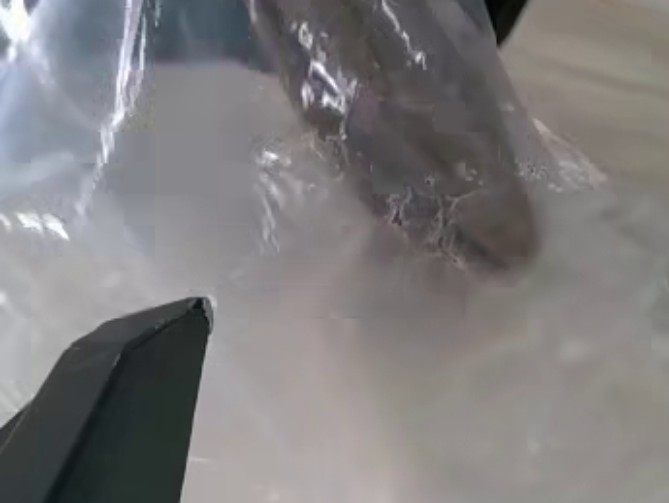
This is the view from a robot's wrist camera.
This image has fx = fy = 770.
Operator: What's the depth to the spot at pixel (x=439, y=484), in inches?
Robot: 6.7 inches.
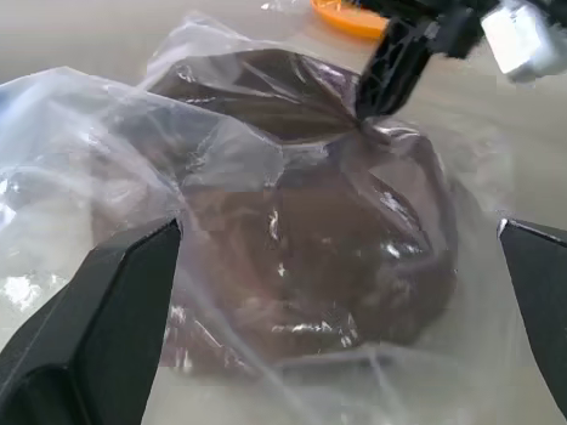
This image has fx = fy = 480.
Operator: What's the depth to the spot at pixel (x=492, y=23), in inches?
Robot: 8.2 inches.
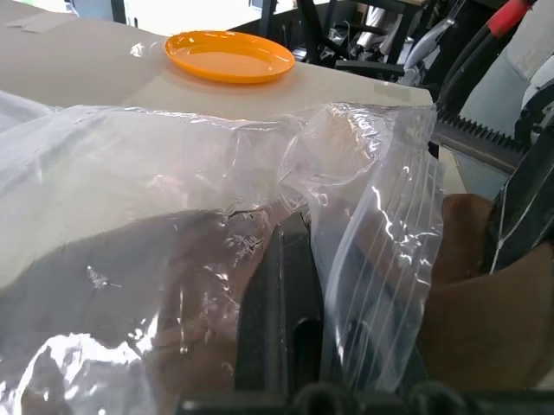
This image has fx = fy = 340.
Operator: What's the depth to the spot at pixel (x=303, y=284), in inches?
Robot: 2.6 inches.
